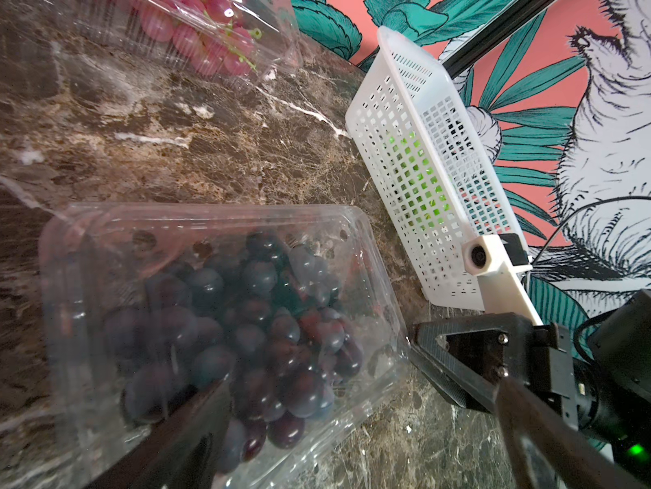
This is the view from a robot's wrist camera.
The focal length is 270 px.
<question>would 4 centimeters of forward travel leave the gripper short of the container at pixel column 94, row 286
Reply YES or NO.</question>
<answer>YES</answer>
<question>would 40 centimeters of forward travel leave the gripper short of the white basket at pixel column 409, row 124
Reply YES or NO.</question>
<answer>NO</answer>
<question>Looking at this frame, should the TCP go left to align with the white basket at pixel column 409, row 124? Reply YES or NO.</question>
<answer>NO</answer>
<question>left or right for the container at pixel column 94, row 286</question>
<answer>Should be left.</answer>
